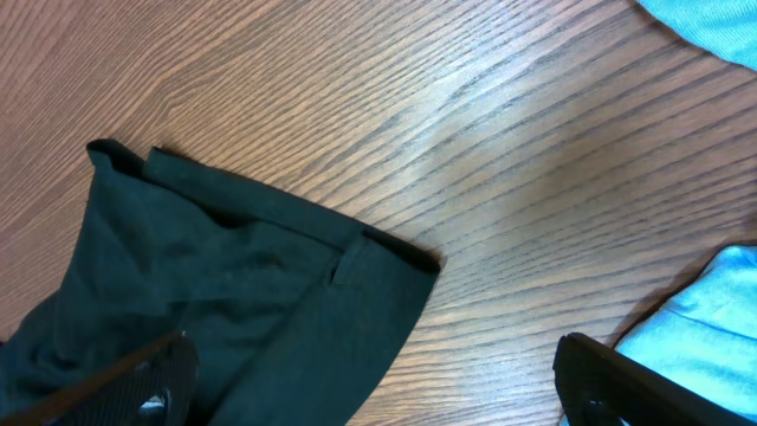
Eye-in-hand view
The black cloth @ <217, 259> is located 23.2 centimetres from the end effector's fingertips.
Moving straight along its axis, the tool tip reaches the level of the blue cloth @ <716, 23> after 10.5 centimetres.
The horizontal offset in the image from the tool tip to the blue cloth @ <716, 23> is 14.0 centimetres right.
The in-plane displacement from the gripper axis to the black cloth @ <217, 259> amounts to 12.2 centimetres left and 8.4 centimetres down.
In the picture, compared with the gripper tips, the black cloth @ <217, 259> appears higher.
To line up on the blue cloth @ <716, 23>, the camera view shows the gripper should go up.
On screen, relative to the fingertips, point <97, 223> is higher.
